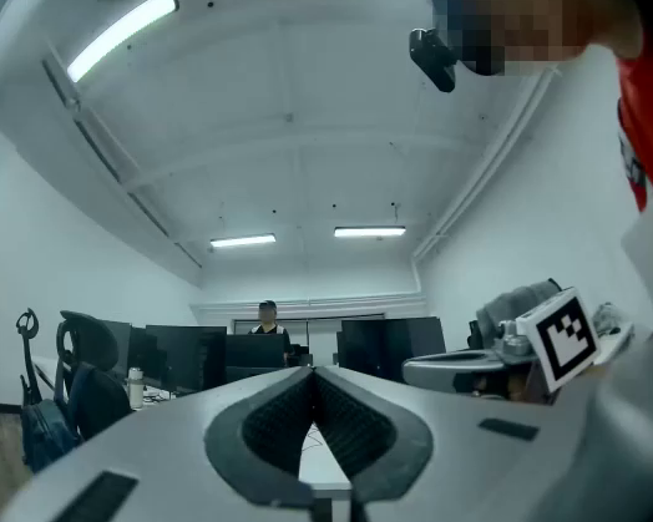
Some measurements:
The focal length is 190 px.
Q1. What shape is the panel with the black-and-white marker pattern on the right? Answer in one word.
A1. Square

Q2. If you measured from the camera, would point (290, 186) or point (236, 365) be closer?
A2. Point (236, 365)

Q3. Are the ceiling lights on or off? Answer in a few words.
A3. They are on.

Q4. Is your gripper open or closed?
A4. Your question is about my gripper, and its jaws look closed or nearly closed, with their tips meeting.

